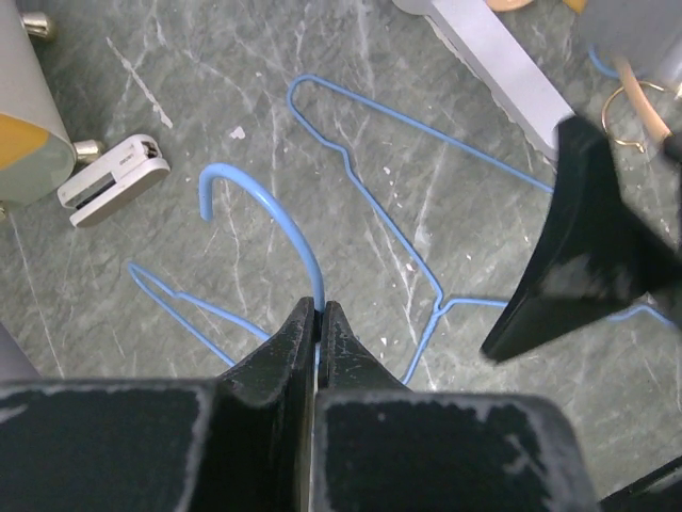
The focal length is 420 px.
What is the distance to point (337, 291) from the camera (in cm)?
36.5

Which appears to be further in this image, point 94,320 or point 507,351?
point 94,320

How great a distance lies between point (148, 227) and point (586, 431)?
42.2 cm

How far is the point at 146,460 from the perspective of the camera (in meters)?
0.04

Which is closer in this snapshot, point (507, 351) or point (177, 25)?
point (507, 351)

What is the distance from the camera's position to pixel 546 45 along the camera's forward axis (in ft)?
1.04

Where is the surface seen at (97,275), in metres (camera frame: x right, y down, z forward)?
(-0.238, 0.017, 0.407)

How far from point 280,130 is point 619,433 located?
37.6 centimetres

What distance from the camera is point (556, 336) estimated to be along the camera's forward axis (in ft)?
0.66

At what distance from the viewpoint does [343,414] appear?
3.8 cm

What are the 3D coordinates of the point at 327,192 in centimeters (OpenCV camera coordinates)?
(-1.1, -5.7, 35.9)

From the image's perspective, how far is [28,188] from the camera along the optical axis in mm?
356

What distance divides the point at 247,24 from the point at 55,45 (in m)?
0.19

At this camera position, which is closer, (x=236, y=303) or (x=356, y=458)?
(x=356, y=458)

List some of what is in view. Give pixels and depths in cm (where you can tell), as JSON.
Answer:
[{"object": "small white clip", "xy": [112, 179], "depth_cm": 36.8}, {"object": "light-blue wire hanger", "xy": [279, 219]}]

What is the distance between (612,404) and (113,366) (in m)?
0.45

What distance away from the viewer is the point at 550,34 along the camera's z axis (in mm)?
317

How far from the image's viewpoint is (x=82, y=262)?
40.9cm
